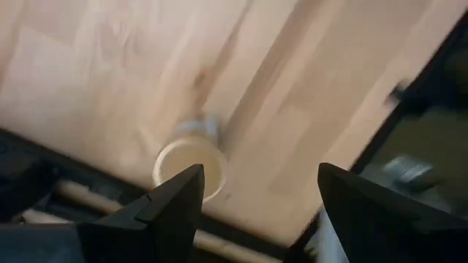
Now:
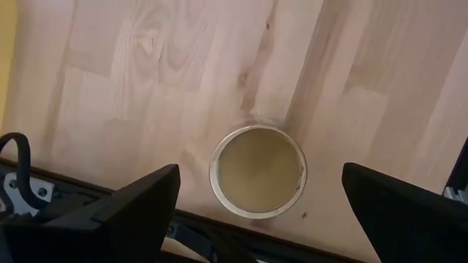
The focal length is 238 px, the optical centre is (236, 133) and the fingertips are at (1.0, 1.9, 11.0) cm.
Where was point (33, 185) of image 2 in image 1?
out of view
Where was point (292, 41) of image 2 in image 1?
[247, 58]
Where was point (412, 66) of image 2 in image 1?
[330, 105]
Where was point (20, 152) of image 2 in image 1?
out of view
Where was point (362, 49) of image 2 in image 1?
[299, 81]
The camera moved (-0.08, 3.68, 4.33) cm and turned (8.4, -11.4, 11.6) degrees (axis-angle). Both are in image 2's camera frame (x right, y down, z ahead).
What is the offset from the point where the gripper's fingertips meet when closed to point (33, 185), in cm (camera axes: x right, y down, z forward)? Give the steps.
Match in image 1: out of view, so can't triangulate
Estimated depth ≈ 24.0 cm
Right of the camera ≈ -20.8 cm
Down from the camera ≈ 5.3 cm
Offset = (right, down, depth) - fingertips = (-20.8, 5.3, 24.0) - (1.0, 1.9, 11.0) = (-21.8, 3.4, 13.0) cm
Is that point where the fingertips would close? no
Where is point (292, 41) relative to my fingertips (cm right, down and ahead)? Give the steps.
Match in image 1: (247, 58)
Lens distortion: small
With the camera's turn undone = (247, 58) rotated by (-8.4, 11.4, -11.6) degrees = (282, 88)
Parallax in y = 88 - 41 = 47 px
Pixels from centre = 88 - 133 = -45 px
Depth = (focal length × move down - pixels from centre × move ahead) / parallax = (238 × 3.68 - (-45) × 4.33) / 47 = (875.84 - (-194.85)) / 47 = 1070.69 / 47 = 22.8 cm
Right of the camera ≈ 5.5 cm
Down from the camera ≈ -8.9 cm
Offset = (right, down, depth) - fingertips = (5.5, -8.9, 22.8) - (1.0, 1.9, 11.0) = (4.5, -10.8, 11.8) cm
Is that point where the fingertips would close? no
